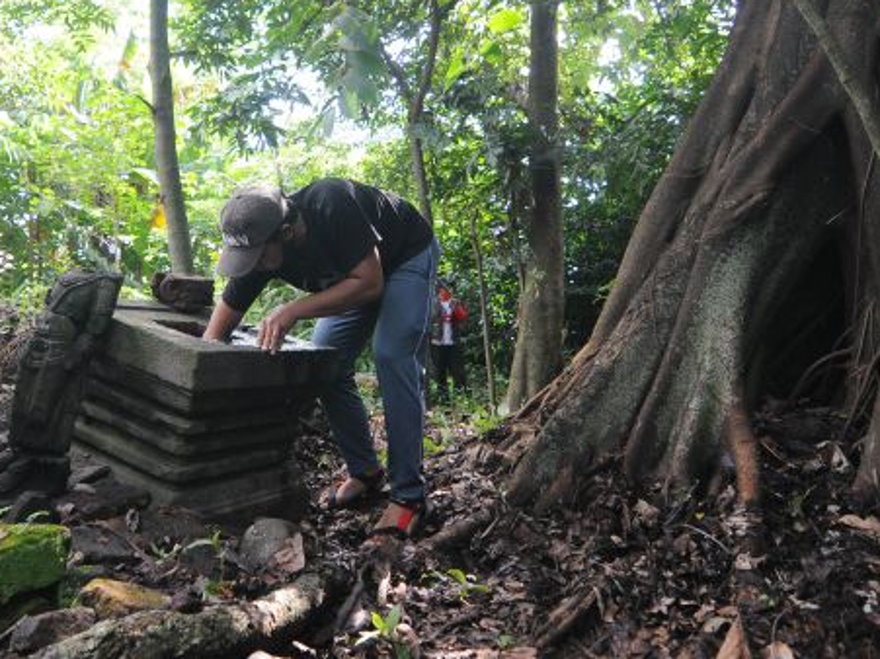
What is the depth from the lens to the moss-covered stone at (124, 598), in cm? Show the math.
Opposite edges: (78, 598), (170, 598)
True size parallel to the image plane ≈ 26.3 cm
Size in the image = 170 − 78 = 92 px
Focal length ≈ 770 px
Distance from the camera = focal length × true size ÷ size in the image = 770 × 26.3 ÷ 92 = 220.1 cm
